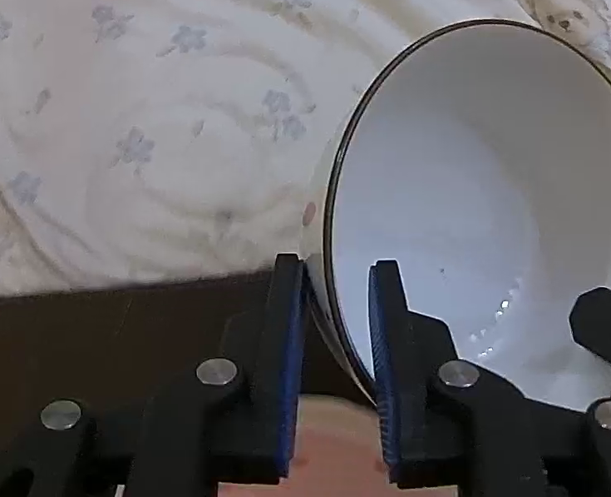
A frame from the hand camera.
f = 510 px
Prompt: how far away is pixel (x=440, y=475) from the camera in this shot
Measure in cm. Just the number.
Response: 6.4

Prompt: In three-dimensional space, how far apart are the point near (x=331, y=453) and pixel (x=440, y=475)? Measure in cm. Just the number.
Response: 17.2

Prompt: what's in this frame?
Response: A black two-jaw gripper is at the rim of a white bowl with a dark edge, with pale floral fabric behind it and a pink round item below.

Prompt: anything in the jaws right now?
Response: Jaws straddle the white bowl's rim; contact unclear

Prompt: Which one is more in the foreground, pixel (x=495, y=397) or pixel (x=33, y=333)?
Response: pixel (x=495, y=397)

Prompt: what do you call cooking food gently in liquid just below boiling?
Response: Simmering

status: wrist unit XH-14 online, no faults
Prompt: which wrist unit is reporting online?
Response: XH-14

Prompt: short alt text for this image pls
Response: Gripper at the rim of a white bowl

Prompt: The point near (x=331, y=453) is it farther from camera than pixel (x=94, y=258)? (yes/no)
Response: No

